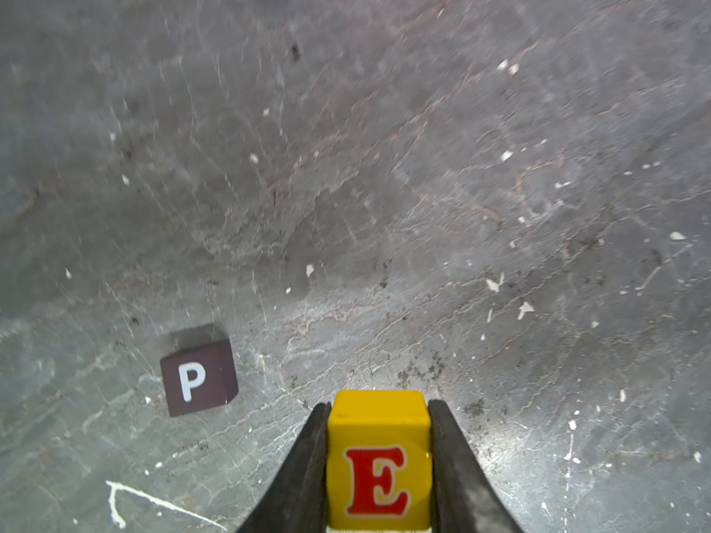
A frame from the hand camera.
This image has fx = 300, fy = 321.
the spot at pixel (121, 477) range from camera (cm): 18.0
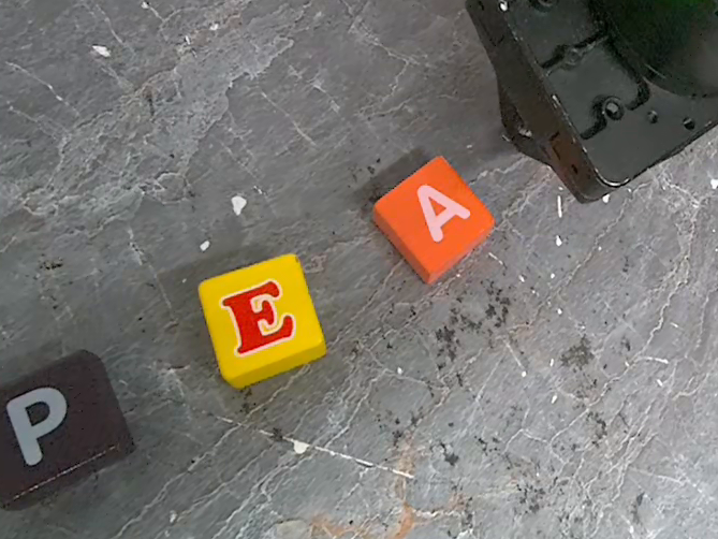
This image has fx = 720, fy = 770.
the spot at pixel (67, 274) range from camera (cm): 26.0
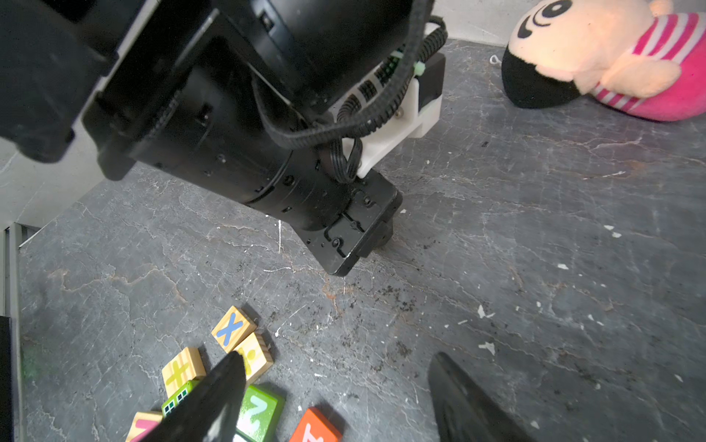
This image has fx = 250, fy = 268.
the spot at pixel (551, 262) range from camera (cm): 20.5
